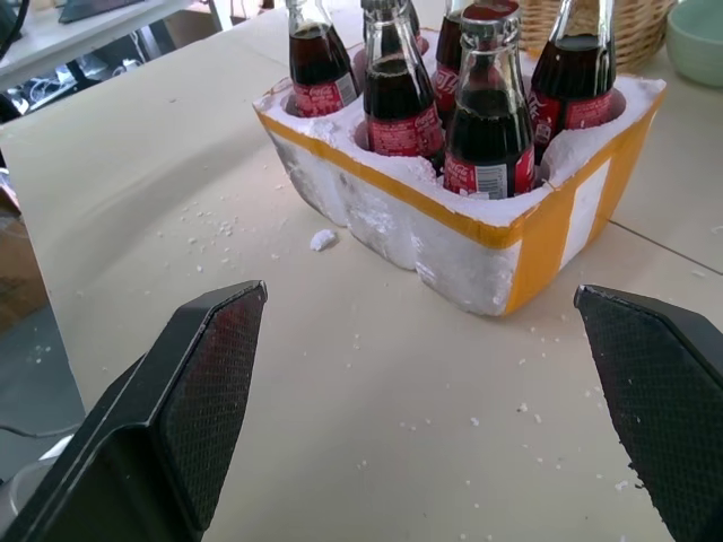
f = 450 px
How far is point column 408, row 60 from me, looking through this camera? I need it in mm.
268 mm
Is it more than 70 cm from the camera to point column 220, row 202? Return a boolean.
False
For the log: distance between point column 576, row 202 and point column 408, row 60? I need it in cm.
13.2 cm
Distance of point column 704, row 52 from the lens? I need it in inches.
16.5 in
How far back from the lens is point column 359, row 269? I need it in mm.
359 mm
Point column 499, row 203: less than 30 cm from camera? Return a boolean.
True
